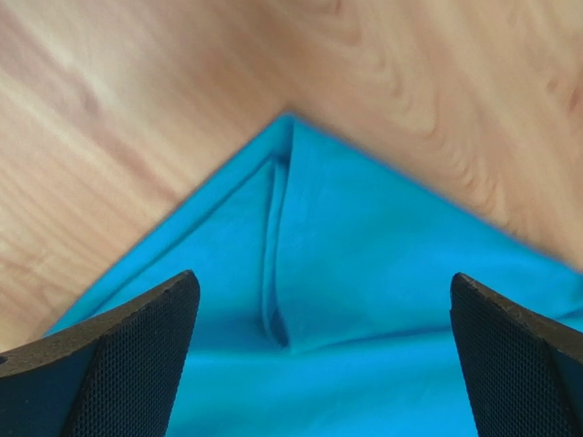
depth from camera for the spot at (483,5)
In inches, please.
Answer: 9
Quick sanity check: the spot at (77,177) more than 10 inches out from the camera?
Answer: no
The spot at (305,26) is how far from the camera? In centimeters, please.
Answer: 21
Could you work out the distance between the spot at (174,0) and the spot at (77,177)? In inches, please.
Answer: 4
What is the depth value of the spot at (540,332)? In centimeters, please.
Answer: 9
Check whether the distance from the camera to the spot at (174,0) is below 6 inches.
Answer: no
